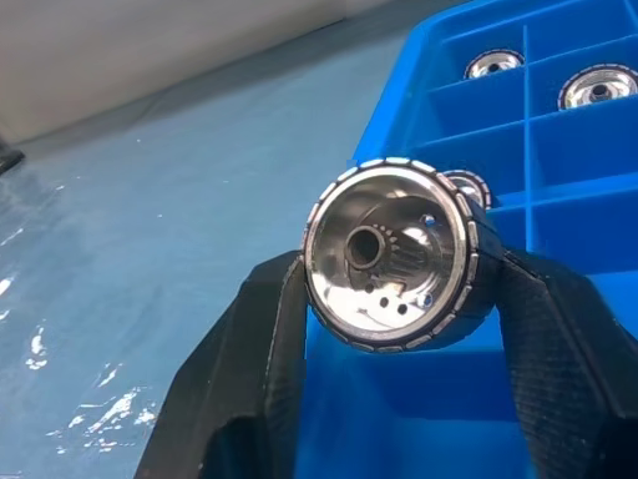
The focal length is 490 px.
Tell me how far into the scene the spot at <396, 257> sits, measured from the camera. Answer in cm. Close to 9.6 centimetres.
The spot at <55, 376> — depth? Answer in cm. Estimated at 29.7 centimetres.
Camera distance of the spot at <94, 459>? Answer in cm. It's 22.6 centimetres away.
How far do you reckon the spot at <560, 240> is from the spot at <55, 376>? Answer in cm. Looks like 28.7 centimetres.
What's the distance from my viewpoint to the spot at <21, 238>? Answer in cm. That's 53.9 centimetres.
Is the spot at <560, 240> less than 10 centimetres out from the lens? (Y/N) N
